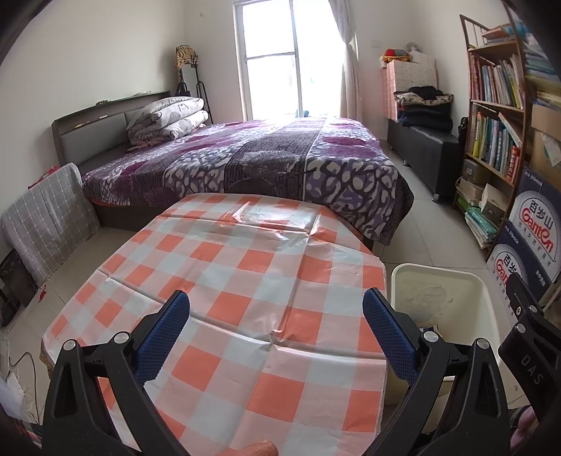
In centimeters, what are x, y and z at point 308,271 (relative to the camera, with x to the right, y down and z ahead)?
(5.5, 6.7, 36.3)

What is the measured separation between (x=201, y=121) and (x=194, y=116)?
108 millimetres

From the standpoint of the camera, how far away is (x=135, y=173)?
0.82 m

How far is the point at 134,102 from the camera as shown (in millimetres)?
1519

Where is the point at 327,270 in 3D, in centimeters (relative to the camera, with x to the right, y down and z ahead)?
(8.8, 6.6, 36.1)

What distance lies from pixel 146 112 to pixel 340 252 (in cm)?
179.0

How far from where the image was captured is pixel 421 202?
1.07 metres

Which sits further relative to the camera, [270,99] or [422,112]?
[270,99]

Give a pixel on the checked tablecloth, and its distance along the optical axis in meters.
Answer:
(245, 266), 0.388 meters

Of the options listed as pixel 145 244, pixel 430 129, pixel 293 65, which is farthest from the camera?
pixel 293 65

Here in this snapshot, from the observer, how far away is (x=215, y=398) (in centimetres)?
19.5

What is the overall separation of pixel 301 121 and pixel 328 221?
1.28m

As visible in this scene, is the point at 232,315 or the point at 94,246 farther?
the point at 94,246

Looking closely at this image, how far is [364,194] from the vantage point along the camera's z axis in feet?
1.81

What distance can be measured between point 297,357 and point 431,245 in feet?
2.73

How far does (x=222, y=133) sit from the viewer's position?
1.32m

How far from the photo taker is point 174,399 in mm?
187

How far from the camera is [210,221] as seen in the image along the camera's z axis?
50.7 cm
